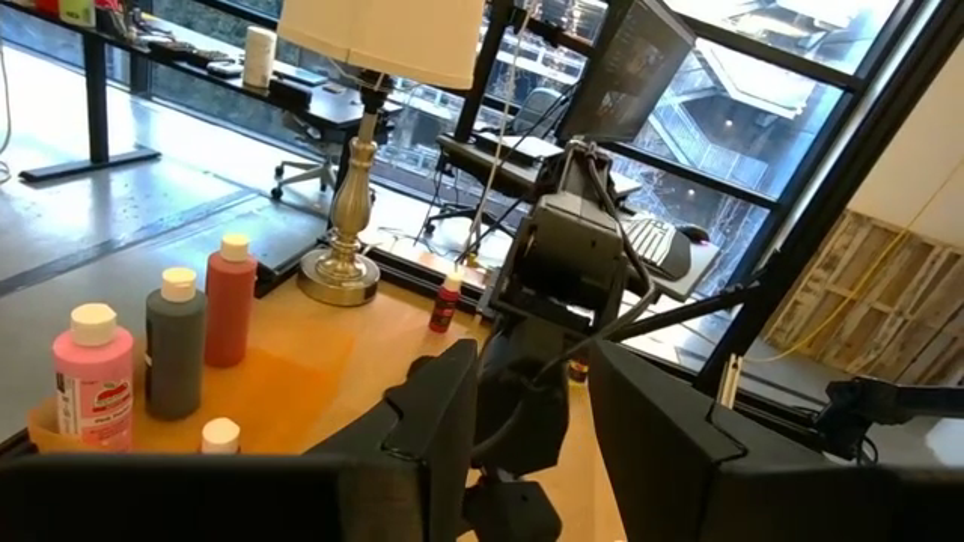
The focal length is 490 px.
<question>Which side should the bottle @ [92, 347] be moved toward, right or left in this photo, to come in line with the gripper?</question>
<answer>right</answer>
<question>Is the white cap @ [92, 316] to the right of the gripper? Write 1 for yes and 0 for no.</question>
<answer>0</answer>
